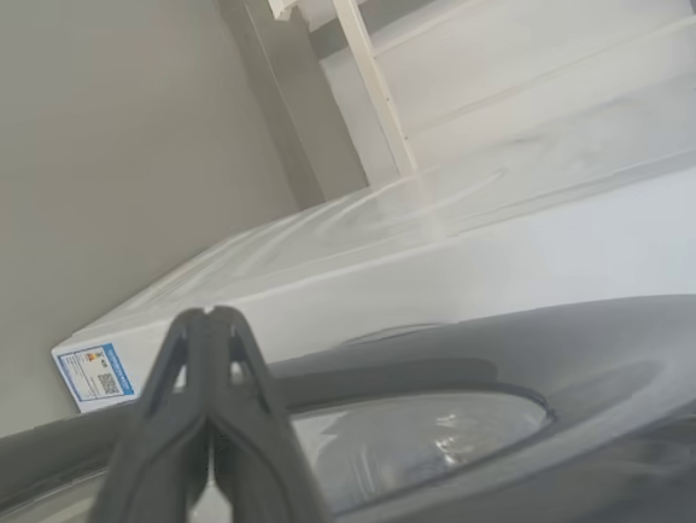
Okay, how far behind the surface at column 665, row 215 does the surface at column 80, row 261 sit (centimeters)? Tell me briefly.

Just about 32.9 cm.

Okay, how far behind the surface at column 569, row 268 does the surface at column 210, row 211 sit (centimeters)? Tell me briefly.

Just about 52.5 cm.

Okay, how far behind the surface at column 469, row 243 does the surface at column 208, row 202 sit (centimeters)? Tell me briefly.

Just about 50.6 cm.

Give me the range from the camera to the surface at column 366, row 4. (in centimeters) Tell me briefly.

About 98.6 cm from the camera.

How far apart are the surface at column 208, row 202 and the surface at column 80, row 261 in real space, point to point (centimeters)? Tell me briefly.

Around 27.2 cm.

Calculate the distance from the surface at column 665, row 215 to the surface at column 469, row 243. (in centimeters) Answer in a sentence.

I get 11.0 cm.

